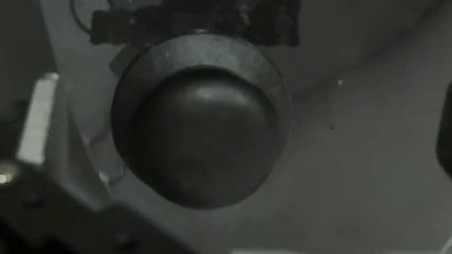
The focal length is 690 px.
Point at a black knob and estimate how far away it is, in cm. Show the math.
Location: (202, 93)
Opposite edges: (112, 110), (287, 131)
Span in pixels = √((287 - 112)² + (131 - 110)²) = 176 px
Real span ≈ 5.5 cm
Distance = focal length × real span / span in pixels = 690 × 5.5 / 176 = 21.6 cm
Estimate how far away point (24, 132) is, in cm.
13.1
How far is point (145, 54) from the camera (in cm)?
22.8
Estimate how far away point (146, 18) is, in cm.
24.6
